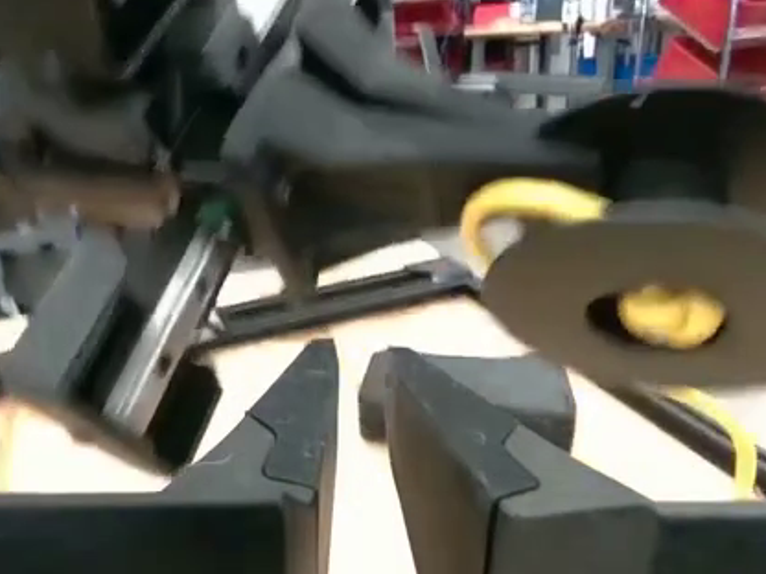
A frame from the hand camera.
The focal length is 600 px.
Need to align with the small black reel at pixel (673, 247): what's my horizontal and vertical correction? 2.1 inches to the right and 0.9 inches up
